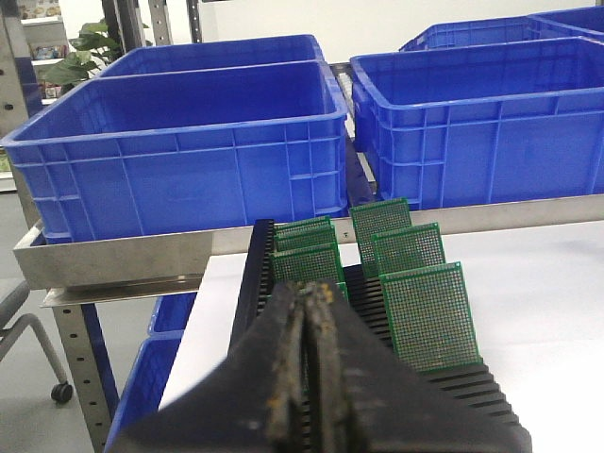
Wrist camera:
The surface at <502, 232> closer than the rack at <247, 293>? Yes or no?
no

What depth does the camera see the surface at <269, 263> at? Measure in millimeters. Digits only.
397

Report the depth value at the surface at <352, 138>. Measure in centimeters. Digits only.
89.2

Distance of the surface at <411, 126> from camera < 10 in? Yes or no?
no

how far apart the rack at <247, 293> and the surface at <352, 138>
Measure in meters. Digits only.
0.592

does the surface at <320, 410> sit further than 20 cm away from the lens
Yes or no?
no

